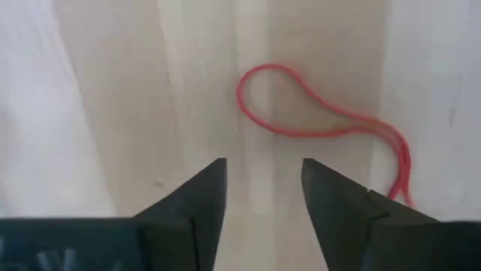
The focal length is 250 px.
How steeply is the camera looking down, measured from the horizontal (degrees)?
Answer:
71°
